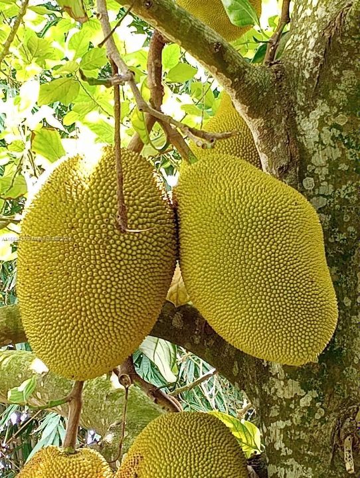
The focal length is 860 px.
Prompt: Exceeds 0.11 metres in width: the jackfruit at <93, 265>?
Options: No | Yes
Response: Yes

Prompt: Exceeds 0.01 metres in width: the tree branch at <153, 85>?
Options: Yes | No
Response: Yes

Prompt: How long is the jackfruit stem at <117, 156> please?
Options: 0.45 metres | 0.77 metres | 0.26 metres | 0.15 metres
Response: 0.26 metres

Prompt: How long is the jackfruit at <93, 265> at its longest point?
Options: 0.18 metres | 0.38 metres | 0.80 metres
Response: 0.38 metres

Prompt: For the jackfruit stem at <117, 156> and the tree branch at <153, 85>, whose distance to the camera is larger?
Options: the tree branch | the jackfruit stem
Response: the tree branch

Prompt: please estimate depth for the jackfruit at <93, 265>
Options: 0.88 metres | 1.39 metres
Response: 1.39 metres

